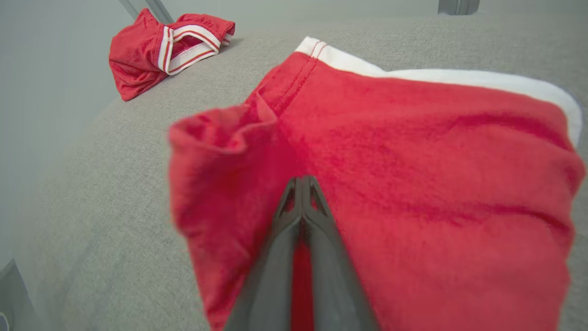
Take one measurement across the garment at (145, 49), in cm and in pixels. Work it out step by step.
True size ≈ 18.0 cm
Endpoints: (110, 68), (210, 15)
Apparent size = √((210 - 110)² + (68 - 15)²) = 113 px
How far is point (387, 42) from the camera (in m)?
0.23
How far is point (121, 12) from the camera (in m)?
0.80
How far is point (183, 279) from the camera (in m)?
0.15
